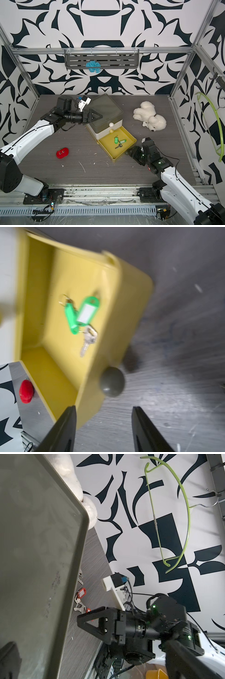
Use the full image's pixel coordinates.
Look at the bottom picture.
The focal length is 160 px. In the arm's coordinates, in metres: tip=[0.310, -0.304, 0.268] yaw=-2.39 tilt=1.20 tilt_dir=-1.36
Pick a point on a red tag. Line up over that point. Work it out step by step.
Red tag: pixel (80, 594)
Where the gripper would land: (42, 649)
Offset right in the image ≈ 0.289 m
Offset up in the image ≈ 0.139 m
Image right, in the arm's axes = (cos(yaw), sin(yaw)) = (cos(-2.39), sin(-2.39)) = (-0.731, -0.683)
Image up, in the arm's axes = (-sin(yaw), cos(yaw)) = (0.683, -0.731)
Move = offset right × image right + offset up × image up = 0.289 × (-0.731, -0.683) + 0.139 × (0.683, -0.731) = (-0.116, -0.299) m
Target = tip + move = (0.310, -0.304) + (-0.116, -0.299) = (0.194, -0.603) m
Length of the move = √((-0.116)² + (-0.299)²) = 0.321 m
Lined up before the move (within 0.02 m)? 0.321 ≥ 0.02, so no
